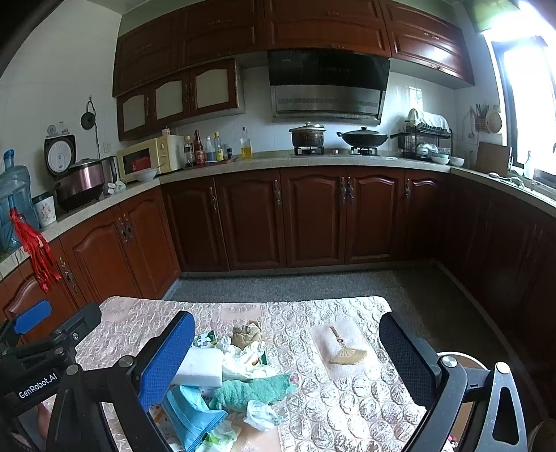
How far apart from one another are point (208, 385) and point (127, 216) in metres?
1.053

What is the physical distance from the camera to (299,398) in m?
0.269

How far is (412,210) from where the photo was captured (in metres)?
1.325

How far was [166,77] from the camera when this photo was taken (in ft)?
4.262

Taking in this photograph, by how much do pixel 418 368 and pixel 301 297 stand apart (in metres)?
1.310

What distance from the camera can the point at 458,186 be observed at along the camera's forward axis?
3.663 feet

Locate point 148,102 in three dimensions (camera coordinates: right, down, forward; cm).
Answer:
(-102.3, -101.6, 136.7)

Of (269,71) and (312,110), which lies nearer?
(269,71)

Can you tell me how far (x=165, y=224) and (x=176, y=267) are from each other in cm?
32.2

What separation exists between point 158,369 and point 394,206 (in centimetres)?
151.1

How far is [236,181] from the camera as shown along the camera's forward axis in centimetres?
131.1

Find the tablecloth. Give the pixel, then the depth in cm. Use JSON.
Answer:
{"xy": [345, 354], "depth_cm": 34.2}

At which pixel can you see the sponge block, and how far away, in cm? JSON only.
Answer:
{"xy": [200, 367], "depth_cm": 25.1}

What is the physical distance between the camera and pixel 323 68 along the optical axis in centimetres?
129.7

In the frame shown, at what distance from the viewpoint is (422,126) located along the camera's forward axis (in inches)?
55.36

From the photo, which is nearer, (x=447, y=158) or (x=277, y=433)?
(x=277, y=433)

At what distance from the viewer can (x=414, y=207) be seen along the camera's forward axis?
1319 mm

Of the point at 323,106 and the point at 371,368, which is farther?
the point at 323,106

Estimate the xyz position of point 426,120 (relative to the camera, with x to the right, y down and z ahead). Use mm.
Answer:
(1198, -912, 1390)
